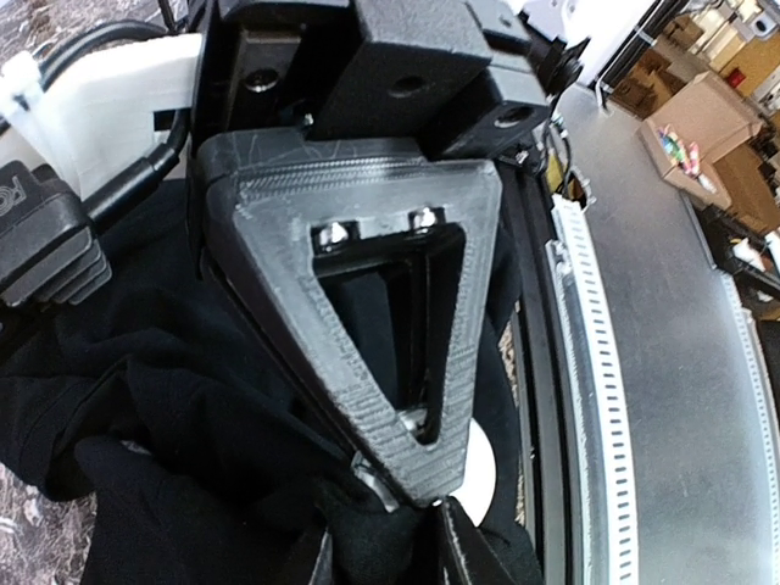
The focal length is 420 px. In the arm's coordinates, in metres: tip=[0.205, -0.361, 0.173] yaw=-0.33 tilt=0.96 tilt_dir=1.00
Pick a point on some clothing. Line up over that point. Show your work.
Clothing: at (139, 401)
Going straight down, the gripper lands at: (389, 515)
Gap right in the picture ~ -0.088 m
Gap up in the picture ~ 0.040 m
Picture right, in the arm's axes = (cos(yaw), sin(yaw)) = (cos(-0.33), sin(-0.33)) = (0.946, -0.324)
Picture up, in the arm's axes = (-sin(yaw), cos(yaw)) = (0.324, 0.946)
Move = gap right * picture right + gap up * picture up = -0.088 * (0.946, -0.324) + 0.040 * (0.324, 0.946) = (-0.070, 0.066) m
Goal = tip + move = (0.205, -0.361) + (-0.070, 0.066) = (0.135, -0.295) m
Length of the move = sqrt((-0.070)**2 + 0.066**2) = 0.096 m
Lined up before the move (within 0.02 m)? 0.096 >= 0.02, so no
